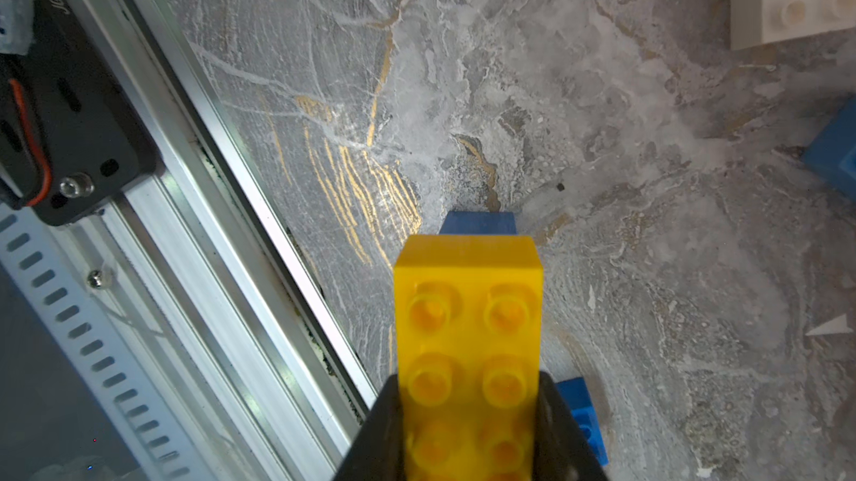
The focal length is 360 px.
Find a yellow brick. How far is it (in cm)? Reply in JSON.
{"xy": [467, 282], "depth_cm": 7.4}
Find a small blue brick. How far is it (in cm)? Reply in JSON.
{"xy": [572, 388], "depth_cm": 18.4}
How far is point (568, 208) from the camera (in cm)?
17.1
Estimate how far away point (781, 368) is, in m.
0.179
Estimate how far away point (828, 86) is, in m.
0.154
